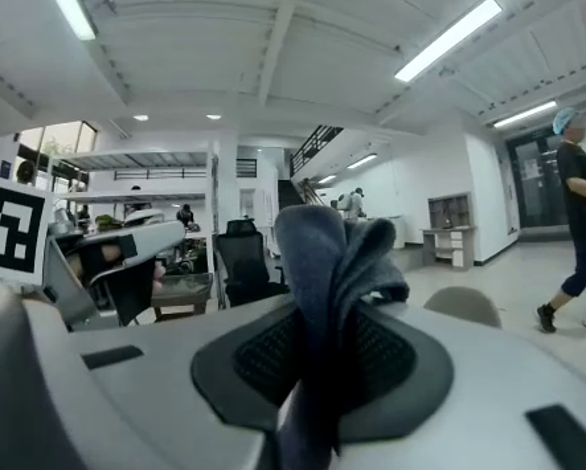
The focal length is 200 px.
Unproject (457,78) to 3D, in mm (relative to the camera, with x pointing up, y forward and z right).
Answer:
(2091, 1606, 2229)

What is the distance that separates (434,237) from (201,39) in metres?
4.644

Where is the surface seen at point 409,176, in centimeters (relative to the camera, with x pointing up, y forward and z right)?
(121.5, 372.5, 253.7)

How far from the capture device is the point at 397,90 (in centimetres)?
209.9

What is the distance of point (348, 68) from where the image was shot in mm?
1769

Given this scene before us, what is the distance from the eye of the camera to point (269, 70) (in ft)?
5.546

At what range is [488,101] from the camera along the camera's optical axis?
6.173 ft

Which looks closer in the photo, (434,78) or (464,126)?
(434,78)

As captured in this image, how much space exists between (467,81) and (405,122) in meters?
1.469

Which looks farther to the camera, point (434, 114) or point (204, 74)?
point (434, 114)

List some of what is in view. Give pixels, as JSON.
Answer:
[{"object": "cloth", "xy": [331, 285]}]

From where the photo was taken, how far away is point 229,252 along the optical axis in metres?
1.957

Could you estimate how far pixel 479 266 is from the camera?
2.470 metres

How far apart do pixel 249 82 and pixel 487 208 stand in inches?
172.20

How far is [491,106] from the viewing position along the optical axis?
200.2 cm

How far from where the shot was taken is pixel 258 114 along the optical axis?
2.492 m

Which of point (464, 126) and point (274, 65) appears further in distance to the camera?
point (464, 126)

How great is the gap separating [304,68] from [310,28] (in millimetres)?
583
